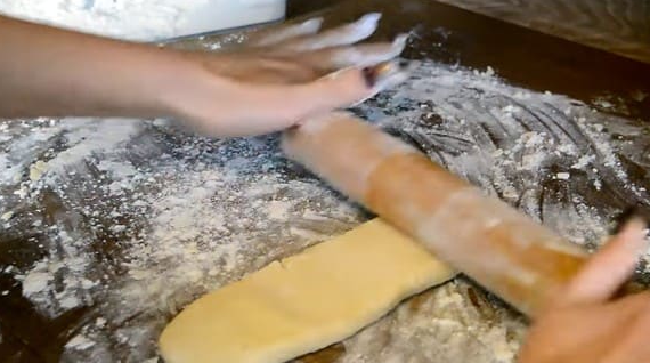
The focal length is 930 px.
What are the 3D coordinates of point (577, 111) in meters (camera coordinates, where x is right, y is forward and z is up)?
(0.33, 1.23, 0.09)

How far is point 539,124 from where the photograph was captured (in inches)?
47.2

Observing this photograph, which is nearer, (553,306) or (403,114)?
(553,306)

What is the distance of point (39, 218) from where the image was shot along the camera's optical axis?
3.39 feet

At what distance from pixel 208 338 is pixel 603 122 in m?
0.63

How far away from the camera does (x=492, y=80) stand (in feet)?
4.26

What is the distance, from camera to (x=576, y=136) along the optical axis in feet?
3.85

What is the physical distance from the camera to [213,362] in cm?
82

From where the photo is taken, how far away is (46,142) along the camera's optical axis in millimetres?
1167

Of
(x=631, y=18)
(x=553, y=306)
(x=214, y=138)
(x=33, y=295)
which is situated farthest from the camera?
(x=631, y=18)

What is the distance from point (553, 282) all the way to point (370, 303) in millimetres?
171

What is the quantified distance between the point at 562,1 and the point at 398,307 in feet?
2.53

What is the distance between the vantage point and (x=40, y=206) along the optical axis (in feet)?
3.46

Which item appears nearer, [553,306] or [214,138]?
[553,306]

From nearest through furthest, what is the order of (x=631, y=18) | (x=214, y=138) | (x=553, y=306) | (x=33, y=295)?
(x=553, y=306) < (x=33, y=295) < (x=214, y=138) < (x=631, y=18)

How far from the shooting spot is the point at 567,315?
2.41 ft

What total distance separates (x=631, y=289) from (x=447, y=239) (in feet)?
0.61

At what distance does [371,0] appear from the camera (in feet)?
5.07

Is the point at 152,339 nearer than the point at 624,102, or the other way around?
the point at 152,339

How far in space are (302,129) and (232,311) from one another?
11.2 inches

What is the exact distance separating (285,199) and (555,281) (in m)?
0.35

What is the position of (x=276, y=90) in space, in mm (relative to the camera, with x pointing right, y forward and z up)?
(-55, 1051, 102)

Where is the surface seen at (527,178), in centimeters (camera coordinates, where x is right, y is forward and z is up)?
(24, 110, 0)
